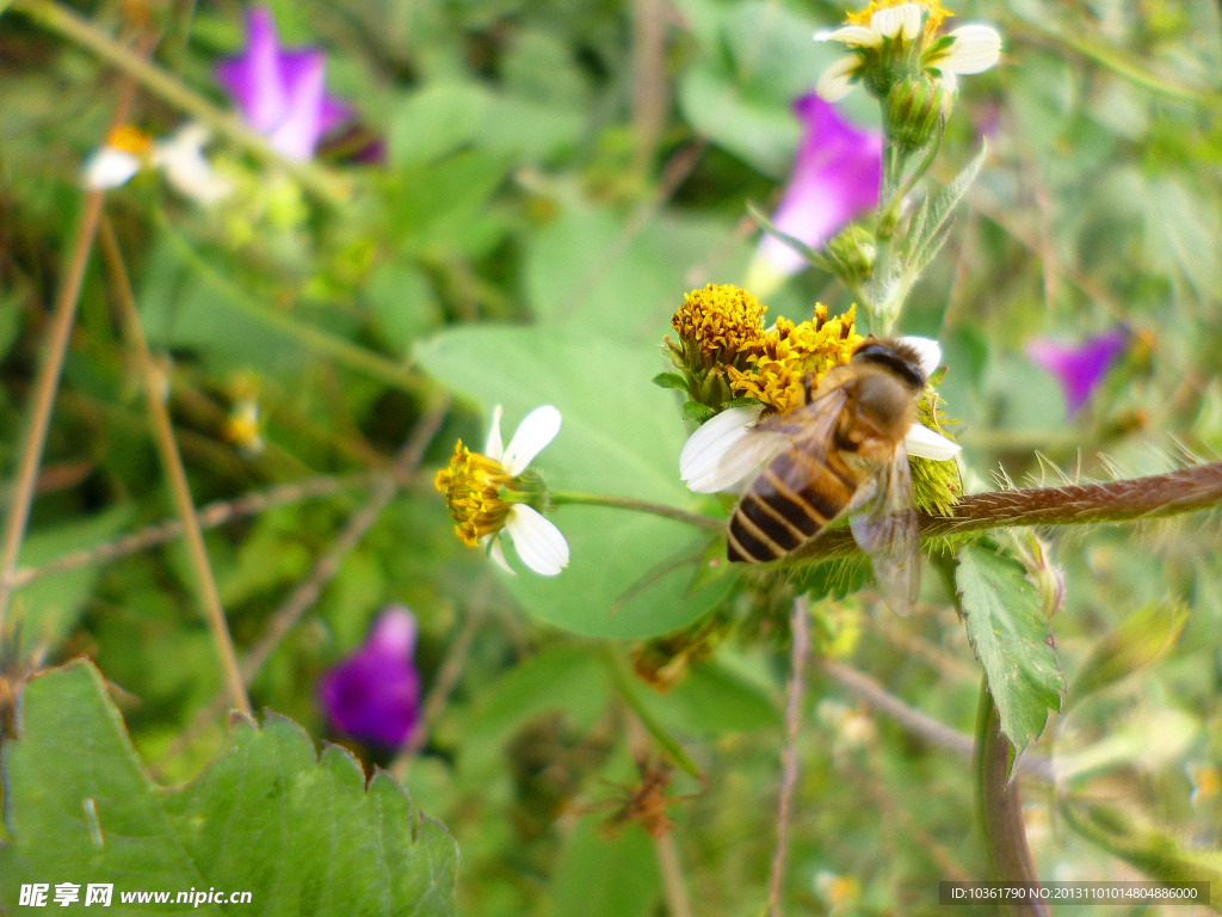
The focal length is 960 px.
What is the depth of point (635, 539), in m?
0.060
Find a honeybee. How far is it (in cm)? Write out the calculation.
Location: (843, 469)
Edges: (783, 555), (892, 340)
Apparent size = √((892 - 783)² + (555 - 340)²) = 241 px
Real size ≈ 1.2 cm
Depth = focal length × real size / apparent size = 960 × 1.2 / 241 = 4.8 cm
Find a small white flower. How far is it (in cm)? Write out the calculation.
Location: (758, 449)
Edges: (679, 463), (936, 368)
Apparent size = √((936 - 679)² + (463 - 368)²) = 274 px
Real size ≈ 1.4 cm
Depth = focal length × real size / apparent size = 960 × 1.4 / 274 = 4.9 cm
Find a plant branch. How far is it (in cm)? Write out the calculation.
Location: (176, 472)
Edges: (103, 222), (246, 714)
Apparent size = √((246 - 103)² + (714 - 222)²) = 512 px
Real size ≈ 4.3 cm
Depth = focal length × real size / apparent size = 960 × 4.3 / 512 = 8.1 cm
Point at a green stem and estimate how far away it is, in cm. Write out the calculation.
Location: (294, 324)
Edges: (159, 221), (418, 391)
Apparent size = √((418 - 159)² + (391 - 221)²) = 310 px
Real size ≈ 2.8 cm
Depth = focal length × real size / apparent size = 960 × 2.8 / 310 = 8.7 cm
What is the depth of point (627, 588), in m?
0.057
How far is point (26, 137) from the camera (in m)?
0.090
